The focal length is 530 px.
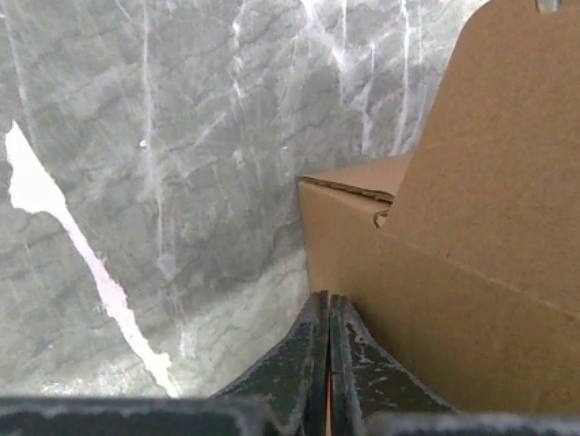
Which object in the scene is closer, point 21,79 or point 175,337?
point 21,79

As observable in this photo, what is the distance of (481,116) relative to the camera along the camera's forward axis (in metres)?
0.094

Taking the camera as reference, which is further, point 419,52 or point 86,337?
point 419,52

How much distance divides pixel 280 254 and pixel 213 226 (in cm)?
2.4

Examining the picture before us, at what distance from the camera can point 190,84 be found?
0.146 m

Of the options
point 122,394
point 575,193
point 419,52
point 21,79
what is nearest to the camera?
point 575,193

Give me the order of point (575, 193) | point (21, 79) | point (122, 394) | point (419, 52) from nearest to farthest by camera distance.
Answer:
point (575, 193) < point (21, 79) < point (122, 394) < point (419, 52)

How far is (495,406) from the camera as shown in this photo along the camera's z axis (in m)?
0.089

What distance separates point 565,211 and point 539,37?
1.13 inches

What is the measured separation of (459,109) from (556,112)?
0.072 ft

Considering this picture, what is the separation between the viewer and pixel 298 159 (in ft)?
0.543

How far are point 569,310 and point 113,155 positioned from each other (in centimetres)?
11.3

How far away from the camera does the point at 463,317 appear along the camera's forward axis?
0.097m

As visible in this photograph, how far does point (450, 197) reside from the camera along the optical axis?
10.0 cm

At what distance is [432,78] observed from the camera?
0.603 ft

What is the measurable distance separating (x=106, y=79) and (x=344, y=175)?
68 millimetres

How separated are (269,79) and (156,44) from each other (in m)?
0.033

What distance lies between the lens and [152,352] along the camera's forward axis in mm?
155

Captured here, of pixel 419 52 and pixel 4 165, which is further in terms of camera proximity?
pixel 419 52

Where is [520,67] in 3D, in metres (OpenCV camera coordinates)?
(0.038, -0.025, 0.086)

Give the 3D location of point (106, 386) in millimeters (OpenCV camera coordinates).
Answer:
(-51, 47, 151)

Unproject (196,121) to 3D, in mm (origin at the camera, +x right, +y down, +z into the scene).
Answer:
(-25, -26, 149)

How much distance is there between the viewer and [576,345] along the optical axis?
7.4 cm
